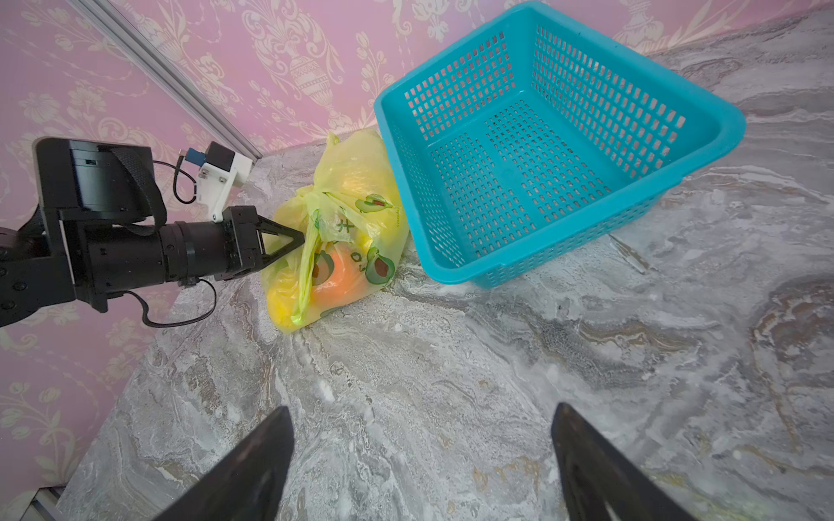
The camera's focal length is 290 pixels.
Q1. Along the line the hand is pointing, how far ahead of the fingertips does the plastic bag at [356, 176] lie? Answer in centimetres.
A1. 34.3 centimetres.

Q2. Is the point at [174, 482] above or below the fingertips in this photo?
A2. Below.

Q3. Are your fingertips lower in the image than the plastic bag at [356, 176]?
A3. Yes.

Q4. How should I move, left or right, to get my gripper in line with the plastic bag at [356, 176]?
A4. Left.

